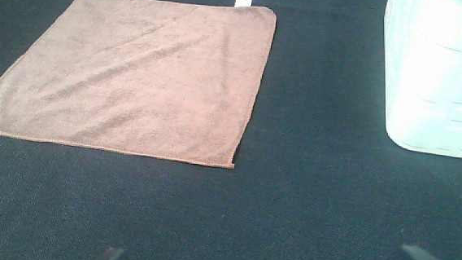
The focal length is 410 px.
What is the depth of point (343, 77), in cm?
56.7
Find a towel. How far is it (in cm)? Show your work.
Location: (142, 75)
Edge pixels: (21, 55), (258, 89)
Size in the image = √((258 − 21)² + (89 − 55)²) = 239 px
True size ≈ 33.2 cm
Depth = focal length × true size ÷ size in the image = 410 × 33.2 ÷ 239 = 57.0 cm
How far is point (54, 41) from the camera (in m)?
0.59
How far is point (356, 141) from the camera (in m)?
0.49
